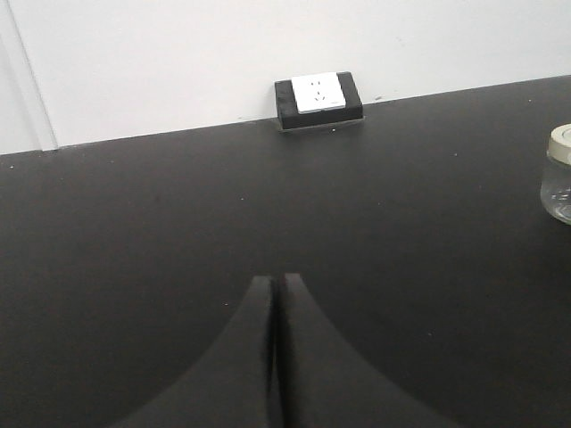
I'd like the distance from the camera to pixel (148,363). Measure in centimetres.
31 cm

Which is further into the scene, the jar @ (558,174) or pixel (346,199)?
Pixel (346,199)

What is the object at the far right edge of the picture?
A clear jar with a cream lid

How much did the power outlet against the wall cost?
I can't tell its price from a photo.

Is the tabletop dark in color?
Yes, it's black.

